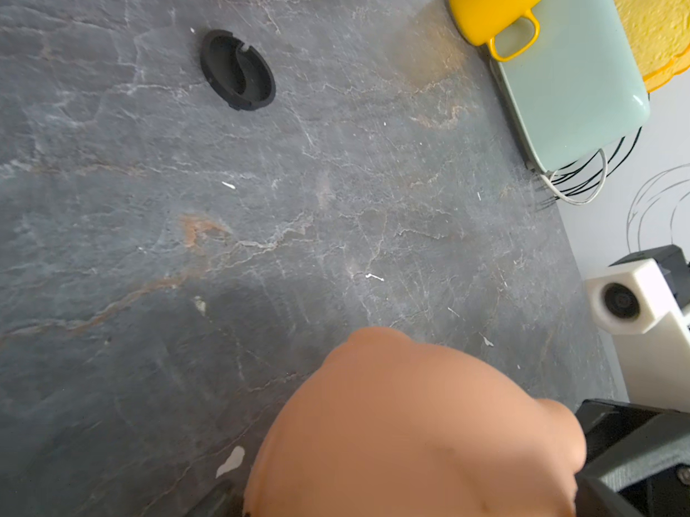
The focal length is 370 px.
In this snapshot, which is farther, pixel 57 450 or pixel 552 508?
pixel 57 450

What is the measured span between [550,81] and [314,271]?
46.5 cm

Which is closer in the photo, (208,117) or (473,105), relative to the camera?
(208,117)

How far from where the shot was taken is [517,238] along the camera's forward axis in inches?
16.50

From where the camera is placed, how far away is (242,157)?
0.610 feet

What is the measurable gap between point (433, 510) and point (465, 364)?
1.36 inches

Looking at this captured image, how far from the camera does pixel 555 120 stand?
19.05 inches

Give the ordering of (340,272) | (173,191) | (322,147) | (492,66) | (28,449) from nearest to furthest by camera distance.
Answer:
(28,449)
(173,191)
(340,272)
(322,147)
(492,66)

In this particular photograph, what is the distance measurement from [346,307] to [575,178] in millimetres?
609

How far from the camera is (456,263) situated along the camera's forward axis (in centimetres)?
29.6

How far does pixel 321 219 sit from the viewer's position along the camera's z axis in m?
0.21

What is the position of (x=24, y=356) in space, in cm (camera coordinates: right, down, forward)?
(-8.5, 2.5, 11.6)

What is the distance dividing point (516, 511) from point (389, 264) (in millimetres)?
168

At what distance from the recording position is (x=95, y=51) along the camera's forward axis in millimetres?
157

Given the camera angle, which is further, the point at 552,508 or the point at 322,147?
the point at 322,147

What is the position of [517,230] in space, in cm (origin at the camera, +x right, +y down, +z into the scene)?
(21.0, -3.1, 42.6)

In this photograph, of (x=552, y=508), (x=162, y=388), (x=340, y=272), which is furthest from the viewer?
(x=340, y=272)

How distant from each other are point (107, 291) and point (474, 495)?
123 millimetres

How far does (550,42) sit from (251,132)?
0.46 metres

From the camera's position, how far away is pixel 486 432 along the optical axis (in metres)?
0.08

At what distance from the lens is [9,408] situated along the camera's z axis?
0.11 metres

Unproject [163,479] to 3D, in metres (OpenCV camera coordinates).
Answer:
(-0.055, 0.065, 0.125)

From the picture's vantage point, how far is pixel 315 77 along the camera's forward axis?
243 millimetres
